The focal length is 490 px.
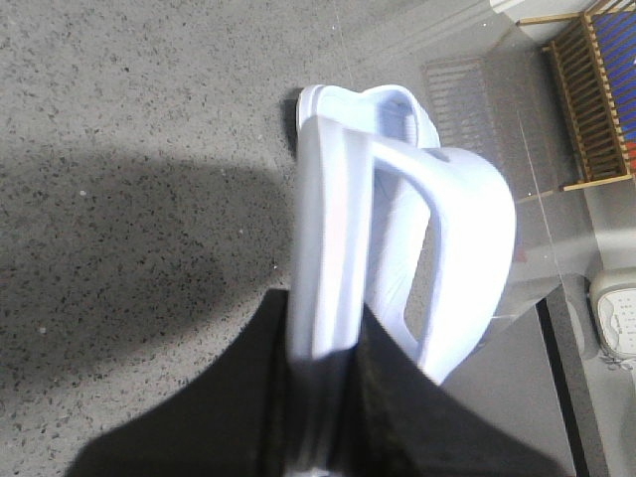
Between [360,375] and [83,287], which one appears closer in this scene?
[360,375]

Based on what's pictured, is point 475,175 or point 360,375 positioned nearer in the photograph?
point 360,375

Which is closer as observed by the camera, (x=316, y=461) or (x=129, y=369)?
(x=316, y=461)

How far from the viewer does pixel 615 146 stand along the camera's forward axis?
126.2 cm

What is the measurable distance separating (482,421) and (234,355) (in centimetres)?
4.2

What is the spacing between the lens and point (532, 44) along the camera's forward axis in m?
1.37

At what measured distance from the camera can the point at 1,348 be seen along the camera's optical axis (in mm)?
206

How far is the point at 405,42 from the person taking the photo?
25.21 inches

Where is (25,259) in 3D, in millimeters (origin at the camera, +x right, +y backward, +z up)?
(-132, -221, -20)

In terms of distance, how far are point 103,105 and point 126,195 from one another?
0.05m

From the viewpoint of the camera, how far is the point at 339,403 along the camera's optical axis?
0.10m

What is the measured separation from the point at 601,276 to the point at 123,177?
1221 mm

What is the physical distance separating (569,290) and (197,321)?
3.224ft

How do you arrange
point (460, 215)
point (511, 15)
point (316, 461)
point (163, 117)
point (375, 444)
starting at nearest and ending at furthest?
point (375, 444) → point (316, 461) → point (460, 215) → point (163, 117) → point (511, 15)

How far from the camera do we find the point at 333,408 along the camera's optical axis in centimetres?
10.0

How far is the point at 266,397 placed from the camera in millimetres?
75

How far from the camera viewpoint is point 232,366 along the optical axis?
8.2cm

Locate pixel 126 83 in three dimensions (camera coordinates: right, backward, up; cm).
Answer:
(-11.1, -28.5, 7.7)

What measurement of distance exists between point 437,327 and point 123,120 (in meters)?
0.21

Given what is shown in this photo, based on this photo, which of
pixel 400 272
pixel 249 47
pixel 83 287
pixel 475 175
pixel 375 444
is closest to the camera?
pixel 375 444

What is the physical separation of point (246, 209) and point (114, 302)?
11.5 centimetres

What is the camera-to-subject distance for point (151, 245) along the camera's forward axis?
10.75 inches

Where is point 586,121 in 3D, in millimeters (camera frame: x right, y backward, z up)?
(729, -1337, 257)
